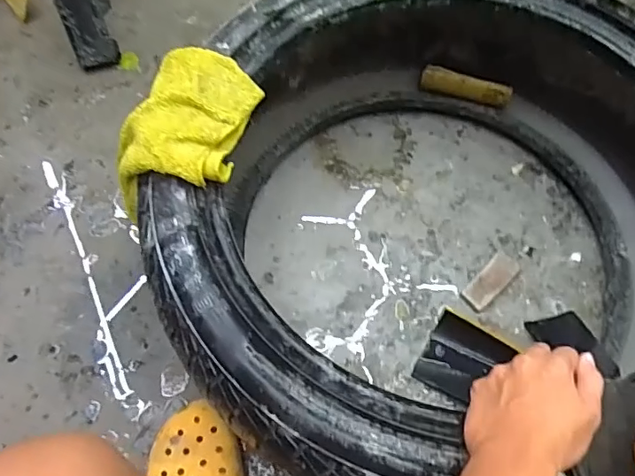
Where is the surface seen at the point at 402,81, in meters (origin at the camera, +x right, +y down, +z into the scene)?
(0.141, -0.259, 0.873)

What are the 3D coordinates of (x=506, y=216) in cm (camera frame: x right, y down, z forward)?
(28.6, -3.3, 80.0)

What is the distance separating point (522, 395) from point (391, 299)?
34.1cm

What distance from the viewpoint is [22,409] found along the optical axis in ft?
2.185

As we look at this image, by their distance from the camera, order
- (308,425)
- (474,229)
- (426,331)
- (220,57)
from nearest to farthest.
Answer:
(308,425) < (220,57) < (426,331) < (474,229)

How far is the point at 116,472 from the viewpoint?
23.4 cm

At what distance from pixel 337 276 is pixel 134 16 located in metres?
0.654

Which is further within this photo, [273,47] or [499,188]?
[499,188]

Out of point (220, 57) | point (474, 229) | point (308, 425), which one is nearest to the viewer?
point (308, 425)

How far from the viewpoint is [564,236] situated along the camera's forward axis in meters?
0.787

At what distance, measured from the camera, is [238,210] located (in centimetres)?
76.1

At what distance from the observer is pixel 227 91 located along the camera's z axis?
22.16 inches

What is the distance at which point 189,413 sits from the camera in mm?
616

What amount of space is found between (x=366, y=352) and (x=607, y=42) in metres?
0.484

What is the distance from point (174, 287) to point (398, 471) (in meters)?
0.244

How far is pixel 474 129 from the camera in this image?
34.37 inches

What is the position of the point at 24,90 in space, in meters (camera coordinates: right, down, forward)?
(-0.515, -0.259, 0.926)

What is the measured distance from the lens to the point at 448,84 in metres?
0.823

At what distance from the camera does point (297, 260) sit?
76.3 cm

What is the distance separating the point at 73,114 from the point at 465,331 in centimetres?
71.3

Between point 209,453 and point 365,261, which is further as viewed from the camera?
point 365,261

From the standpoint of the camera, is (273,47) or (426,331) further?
(426,331)

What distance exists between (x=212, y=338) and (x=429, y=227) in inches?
17.08
